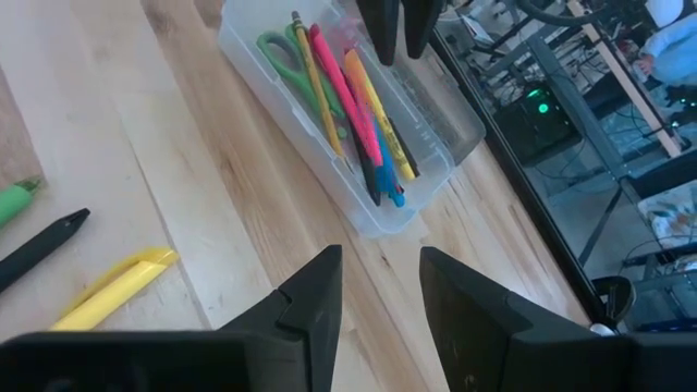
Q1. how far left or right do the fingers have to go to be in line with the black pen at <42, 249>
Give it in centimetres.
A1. 14.8 to the left

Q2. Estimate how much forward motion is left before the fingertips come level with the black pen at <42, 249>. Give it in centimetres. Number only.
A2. 4.3

